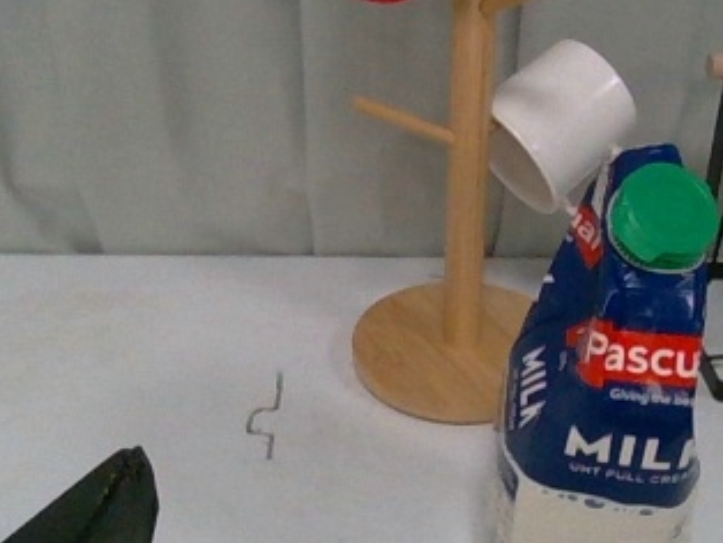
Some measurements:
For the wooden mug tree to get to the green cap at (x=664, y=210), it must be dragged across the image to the right.
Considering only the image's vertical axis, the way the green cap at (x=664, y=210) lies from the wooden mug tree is up.
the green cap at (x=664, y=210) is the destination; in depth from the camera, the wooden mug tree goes closer
